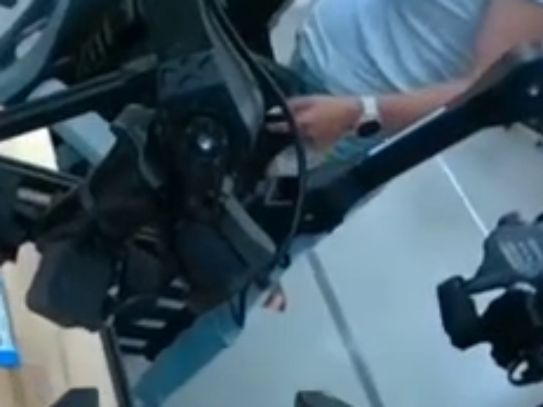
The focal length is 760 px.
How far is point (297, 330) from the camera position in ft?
8.668

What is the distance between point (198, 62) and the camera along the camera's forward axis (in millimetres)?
482

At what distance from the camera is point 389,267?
3472mm

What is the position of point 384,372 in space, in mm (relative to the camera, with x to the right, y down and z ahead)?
(400, 619, 2834)

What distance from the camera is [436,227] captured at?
4141 mm

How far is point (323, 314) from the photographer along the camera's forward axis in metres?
2.838

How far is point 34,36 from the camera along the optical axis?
151.2 centimetres

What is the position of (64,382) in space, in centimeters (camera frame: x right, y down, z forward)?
(-18.6, 16.0, 65.7)

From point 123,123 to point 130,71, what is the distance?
19.1cm

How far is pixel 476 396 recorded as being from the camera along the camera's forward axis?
3182 mm

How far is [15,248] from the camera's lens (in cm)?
57.0

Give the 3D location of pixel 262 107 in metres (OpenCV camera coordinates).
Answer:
(-0.009, -0.065, 0.542)

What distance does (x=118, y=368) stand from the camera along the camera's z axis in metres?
0.716
